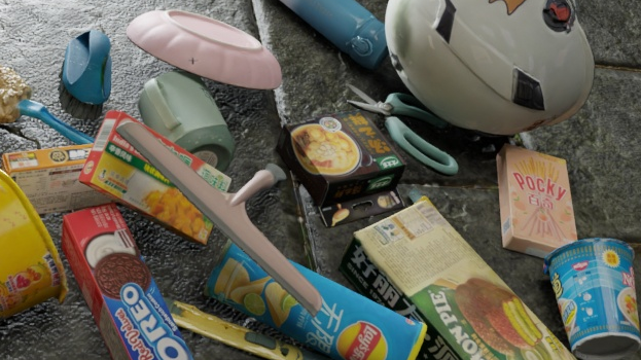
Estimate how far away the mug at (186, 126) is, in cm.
102.3
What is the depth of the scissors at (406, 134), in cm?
116.0
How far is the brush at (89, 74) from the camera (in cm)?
105.2
